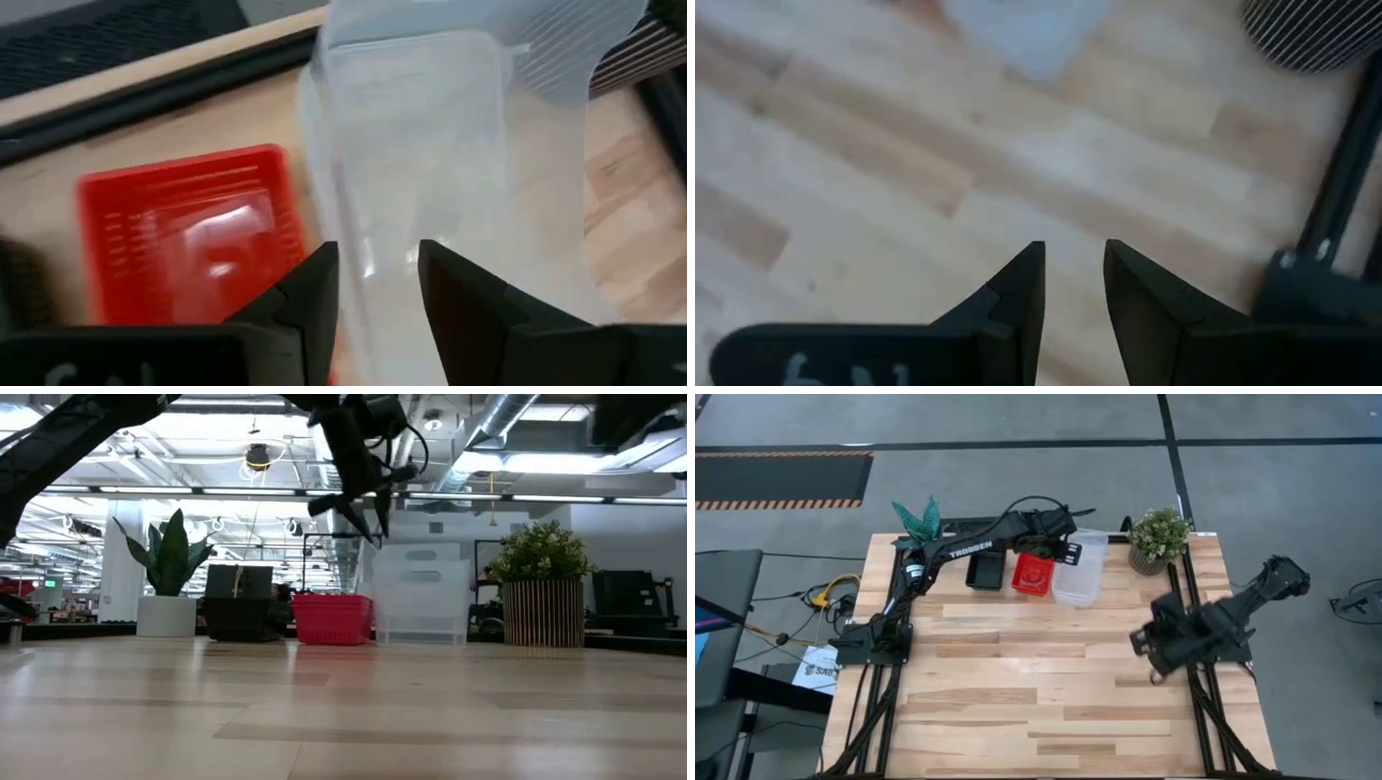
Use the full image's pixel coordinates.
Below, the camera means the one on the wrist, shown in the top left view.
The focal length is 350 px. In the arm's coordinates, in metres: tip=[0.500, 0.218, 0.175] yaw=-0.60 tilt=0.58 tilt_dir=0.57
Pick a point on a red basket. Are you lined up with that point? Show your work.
Red basket: pixel (189, 232)
Going straight down, the gripper lands at: (307, 259)
Offset right in the image ≈ -0.086 m
Offset up in the image ≈ 0.020 m
Image right, in the arm's axes = (cos(yaw), sin(yaw)) = (cos(-0.60), sin(-0.60)) = (0.825, -0.565)
Image up, in the arm's axes = (-sin(yaw), cos(yaw)) = (0.565, 0.825)
Move = offset right · image right + offset up · image up = -0.086 · (0.825, -0.565) + 0.020 · (0.565, 0.825) = (-0.060, 0.065) m
Goal = tip + move = (0.500, 0.218) + (-0.060, 0.065) = (0.440, 0.283) m
Length of the move = √((-0.060)² + 0.065²) = 0.088 m
Lined up (within 0.02 m)? 0.088 ≥ 0.02, so no
